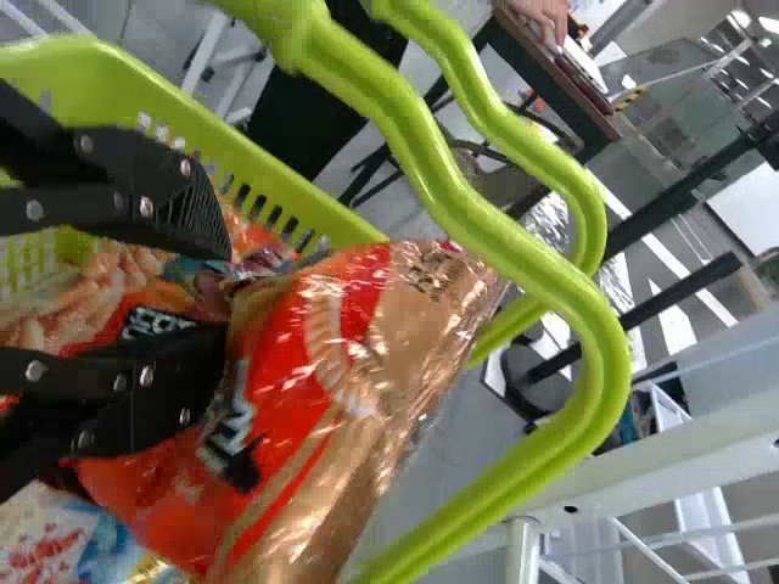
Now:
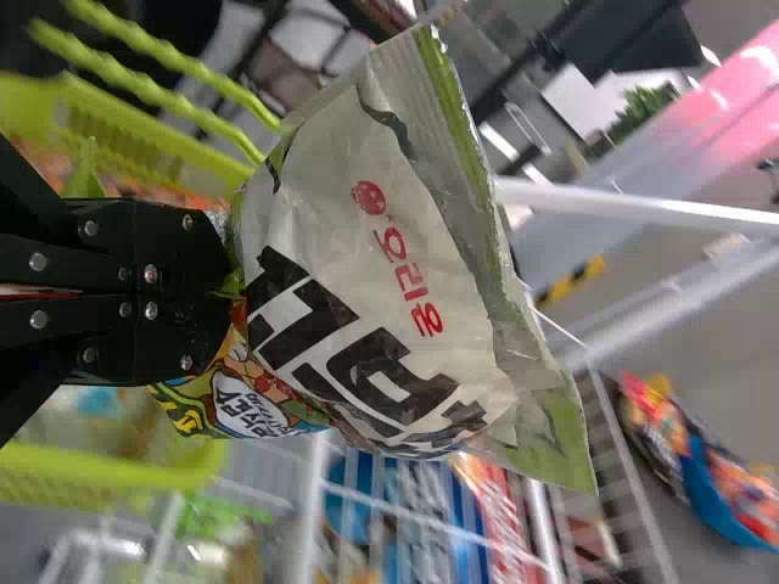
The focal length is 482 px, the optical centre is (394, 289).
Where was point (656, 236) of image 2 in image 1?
out of view
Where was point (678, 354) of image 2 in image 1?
out of view
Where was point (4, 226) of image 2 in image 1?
on the gripper
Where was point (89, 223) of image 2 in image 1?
on the gripper
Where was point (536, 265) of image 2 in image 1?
[713, 403]
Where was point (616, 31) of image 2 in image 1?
out of view
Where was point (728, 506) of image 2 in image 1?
out of view
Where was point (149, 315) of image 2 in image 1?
moved
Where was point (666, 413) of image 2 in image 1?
out of view
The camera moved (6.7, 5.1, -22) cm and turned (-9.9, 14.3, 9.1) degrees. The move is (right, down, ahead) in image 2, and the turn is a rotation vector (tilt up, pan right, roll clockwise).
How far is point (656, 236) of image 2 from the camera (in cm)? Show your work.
Same point in image 1: out of view, so can't triangulate
Depth: about 182.2 cm
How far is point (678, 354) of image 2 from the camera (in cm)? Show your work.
Same point in image 1: out of view, so can't triangulate
Depth: about 153.4 cm
